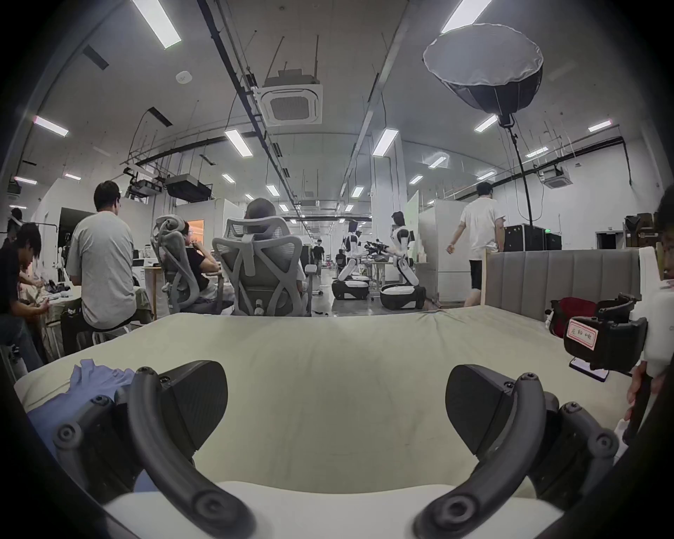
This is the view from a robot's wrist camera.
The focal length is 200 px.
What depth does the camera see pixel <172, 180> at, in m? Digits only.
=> 4.32
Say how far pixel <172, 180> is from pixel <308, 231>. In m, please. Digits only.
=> 5.07
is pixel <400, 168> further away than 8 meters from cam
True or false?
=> false
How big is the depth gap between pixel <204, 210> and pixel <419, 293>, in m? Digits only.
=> 2.72
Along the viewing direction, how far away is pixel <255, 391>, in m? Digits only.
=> 0.38
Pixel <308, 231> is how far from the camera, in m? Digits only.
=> 7.14
